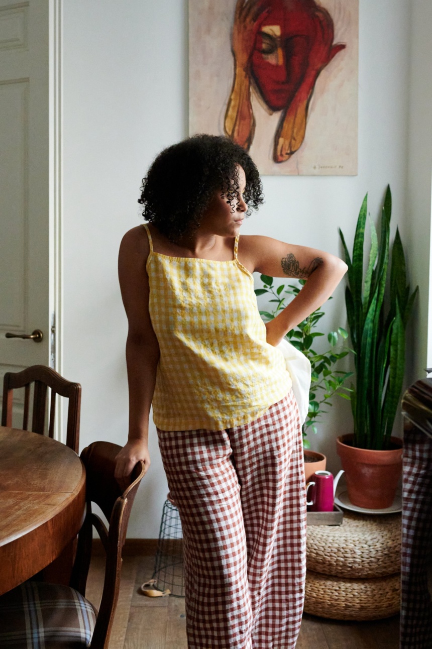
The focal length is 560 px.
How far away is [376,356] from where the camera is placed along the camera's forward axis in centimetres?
245

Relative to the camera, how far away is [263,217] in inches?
102

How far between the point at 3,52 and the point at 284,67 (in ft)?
4.00

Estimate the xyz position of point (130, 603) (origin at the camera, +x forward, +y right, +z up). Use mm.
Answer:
(2277, -345, -1131)

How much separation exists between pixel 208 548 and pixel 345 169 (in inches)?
70.4

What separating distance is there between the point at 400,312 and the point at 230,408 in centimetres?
121

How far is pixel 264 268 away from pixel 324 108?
1.19 metres

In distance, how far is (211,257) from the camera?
62.2 inches

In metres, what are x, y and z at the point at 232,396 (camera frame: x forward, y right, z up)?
(1.47, 0.04, -0.19)

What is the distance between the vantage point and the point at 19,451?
4.80 ft

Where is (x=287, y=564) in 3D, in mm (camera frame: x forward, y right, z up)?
(1650, 210, -705)

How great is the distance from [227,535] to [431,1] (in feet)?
7.32

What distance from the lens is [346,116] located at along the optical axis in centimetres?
252

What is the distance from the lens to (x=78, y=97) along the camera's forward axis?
252 centimetres

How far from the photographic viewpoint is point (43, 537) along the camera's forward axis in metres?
1.05

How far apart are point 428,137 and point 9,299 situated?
6.31ft

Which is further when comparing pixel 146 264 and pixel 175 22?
pixel 175 22

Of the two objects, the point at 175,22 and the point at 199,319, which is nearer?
the point at 199,319

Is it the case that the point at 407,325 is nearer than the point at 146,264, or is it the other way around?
the point at 146,264

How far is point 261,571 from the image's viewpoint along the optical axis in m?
1.57

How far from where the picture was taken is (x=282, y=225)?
8.46 feet
